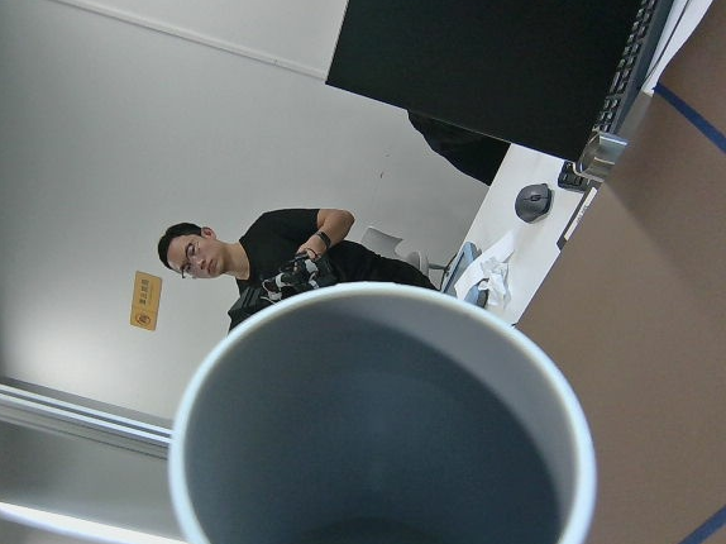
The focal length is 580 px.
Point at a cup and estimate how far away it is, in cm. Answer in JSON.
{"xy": [373, 432], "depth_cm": 15.4}
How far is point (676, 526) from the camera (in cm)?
43.5
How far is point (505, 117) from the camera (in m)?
0.683
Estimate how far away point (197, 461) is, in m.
0.107
